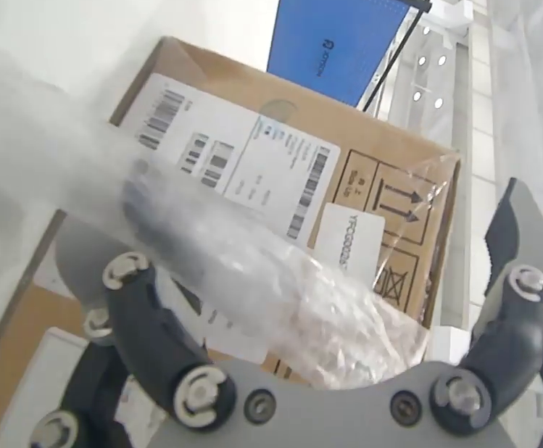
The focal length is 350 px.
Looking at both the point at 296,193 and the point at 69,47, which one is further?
the point at 296,193

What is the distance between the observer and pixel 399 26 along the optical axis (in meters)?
2.131

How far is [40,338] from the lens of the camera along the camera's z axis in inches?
5.77

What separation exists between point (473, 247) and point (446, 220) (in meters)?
5.866

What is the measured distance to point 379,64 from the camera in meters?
2.505

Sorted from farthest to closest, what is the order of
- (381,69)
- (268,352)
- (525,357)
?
1. (381,69)
2. (268,352)
3. (525,357)

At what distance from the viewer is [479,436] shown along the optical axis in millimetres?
56

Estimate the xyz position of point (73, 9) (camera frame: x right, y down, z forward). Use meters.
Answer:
(-0.065, -0.069, 0.111)

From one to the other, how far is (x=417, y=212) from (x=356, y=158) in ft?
0.130

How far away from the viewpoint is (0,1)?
0.290 ft

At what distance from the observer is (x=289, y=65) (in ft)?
9.334

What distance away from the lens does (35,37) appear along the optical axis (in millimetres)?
104

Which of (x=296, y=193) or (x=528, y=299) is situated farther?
(x=296, y=193)

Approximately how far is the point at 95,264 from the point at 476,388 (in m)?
0.085

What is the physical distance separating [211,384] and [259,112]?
0.127 m

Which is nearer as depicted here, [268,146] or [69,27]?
[69,27]

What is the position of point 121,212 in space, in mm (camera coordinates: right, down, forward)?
(-37, -3, 94)

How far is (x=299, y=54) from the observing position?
8.812 feet

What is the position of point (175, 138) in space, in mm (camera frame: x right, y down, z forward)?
(-42, -38, 158)

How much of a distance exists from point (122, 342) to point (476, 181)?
20.257 feet

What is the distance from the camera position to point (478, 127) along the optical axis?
5257 mm

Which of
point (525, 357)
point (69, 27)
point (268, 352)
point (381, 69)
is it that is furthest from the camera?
point (381, 69)
